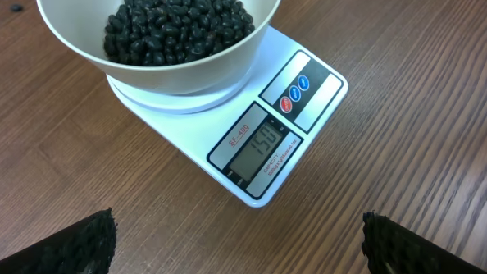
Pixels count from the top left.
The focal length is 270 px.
[INFO] approach-axis distance from the jaw tips to the white bowl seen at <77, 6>: 6.2 in
[INFO] the white bowl above/below tool axis (wrist cam): Up 2.8 in
[INFO] distance, fingertips to the white scale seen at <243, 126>: 5.5 in
[INFO] the display seen at <254, 153> left-right offset from the jaws: Right 0.3 in
